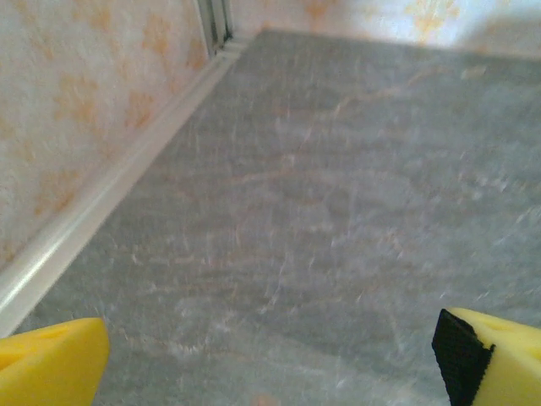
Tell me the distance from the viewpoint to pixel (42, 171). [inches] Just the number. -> 12.6
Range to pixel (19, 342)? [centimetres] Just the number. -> 7.6
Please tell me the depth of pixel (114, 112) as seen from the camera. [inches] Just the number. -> 15.0
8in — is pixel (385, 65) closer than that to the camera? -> nope
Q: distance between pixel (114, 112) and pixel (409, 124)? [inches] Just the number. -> 12.6
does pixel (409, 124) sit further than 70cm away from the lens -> nope
